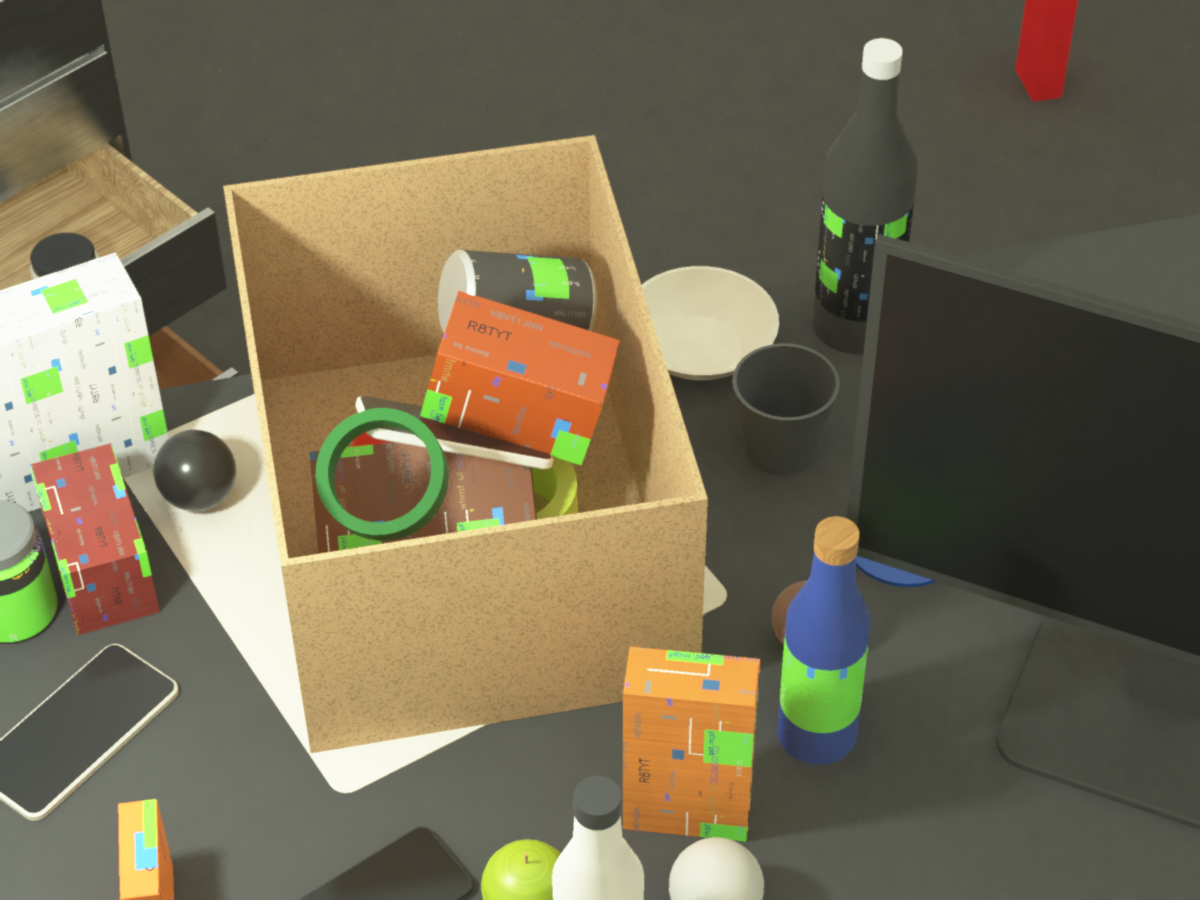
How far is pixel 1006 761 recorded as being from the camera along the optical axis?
183.9cm

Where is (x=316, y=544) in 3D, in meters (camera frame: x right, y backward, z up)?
(-0.228, -1.982, -0.076)

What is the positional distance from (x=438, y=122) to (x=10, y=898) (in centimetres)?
206.3

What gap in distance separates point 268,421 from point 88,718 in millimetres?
329

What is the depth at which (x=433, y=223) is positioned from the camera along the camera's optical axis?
6.612 feet

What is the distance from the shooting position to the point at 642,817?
1.786m

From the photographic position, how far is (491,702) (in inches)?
72.65

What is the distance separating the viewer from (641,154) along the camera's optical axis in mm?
3602

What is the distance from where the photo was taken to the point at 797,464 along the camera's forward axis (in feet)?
6.640

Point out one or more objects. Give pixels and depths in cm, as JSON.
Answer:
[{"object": "bowl", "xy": [708, 320], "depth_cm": 215.3}, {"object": "box", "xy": [520, 377], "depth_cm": 181.2}]

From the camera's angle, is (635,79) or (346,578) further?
(635,79)

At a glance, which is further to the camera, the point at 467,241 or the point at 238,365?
the point at 238,365

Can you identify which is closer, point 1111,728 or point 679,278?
point 1111,728

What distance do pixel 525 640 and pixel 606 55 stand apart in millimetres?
2096

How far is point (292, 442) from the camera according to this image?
2.057 metres

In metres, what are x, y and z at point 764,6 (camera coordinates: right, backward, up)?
(0.257, -3.838, 0.692)

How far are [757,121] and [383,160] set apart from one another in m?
0.557

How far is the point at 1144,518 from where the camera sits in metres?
1.711
